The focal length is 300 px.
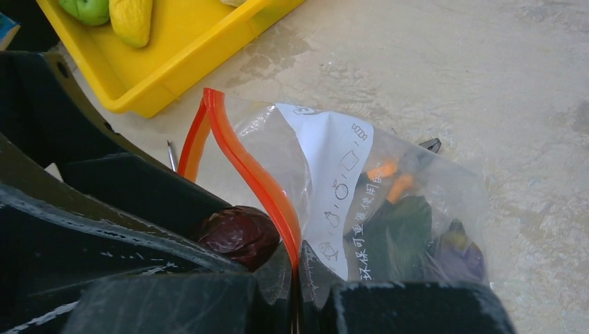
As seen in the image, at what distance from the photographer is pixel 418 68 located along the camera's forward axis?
35.0 centimetres

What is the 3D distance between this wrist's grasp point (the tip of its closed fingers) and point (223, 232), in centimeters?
3.5

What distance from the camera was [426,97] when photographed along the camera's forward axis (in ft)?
1.119

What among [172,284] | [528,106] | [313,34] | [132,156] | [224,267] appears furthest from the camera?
[313,34]

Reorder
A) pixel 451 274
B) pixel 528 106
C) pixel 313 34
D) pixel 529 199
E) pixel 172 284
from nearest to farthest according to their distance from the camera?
pixel 172 284 → pixel 451 274 → pixel 529 199 → pixel 528 106 → pixel 313 34

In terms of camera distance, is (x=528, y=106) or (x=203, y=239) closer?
(x=203, y=239)

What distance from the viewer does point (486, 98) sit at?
332mm

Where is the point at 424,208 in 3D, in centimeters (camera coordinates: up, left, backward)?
(-3.8, -12.5, -30.4)

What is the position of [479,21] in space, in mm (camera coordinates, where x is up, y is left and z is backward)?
(177, -213, -354)

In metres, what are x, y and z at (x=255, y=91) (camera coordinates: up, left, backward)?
(0.097, 0.055, -0.370)

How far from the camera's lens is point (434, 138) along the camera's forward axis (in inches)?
12.97

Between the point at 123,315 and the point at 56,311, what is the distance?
90mm

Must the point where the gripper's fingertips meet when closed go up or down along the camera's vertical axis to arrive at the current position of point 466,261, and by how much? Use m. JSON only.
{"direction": "down", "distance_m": 0.052}

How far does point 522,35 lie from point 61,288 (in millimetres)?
458

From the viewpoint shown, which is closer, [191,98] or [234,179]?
[234,179]

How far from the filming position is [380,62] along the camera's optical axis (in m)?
0.358

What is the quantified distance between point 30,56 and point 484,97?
38.1 centimetres

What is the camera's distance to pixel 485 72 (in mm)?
339

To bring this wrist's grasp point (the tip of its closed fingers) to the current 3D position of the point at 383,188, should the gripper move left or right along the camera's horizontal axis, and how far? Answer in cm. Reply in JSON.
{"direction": "right", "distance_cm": 8.6}

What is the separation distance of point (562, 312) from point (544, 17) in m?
0.317

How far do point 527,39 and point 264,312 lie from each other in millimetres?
435

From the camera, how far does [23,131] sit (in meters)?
0.124

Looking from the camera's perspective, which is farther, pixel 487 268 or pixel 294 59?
pixel 294 59

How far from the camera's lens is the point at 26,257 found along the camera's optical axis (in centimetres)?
8.9

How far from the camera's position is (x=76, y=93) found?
14.0cm

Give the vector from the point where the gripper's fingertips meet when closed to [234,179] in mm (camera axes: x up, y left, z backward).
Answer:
(26, 73, -202)

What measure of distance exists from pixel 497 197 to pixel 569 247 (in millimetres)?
77
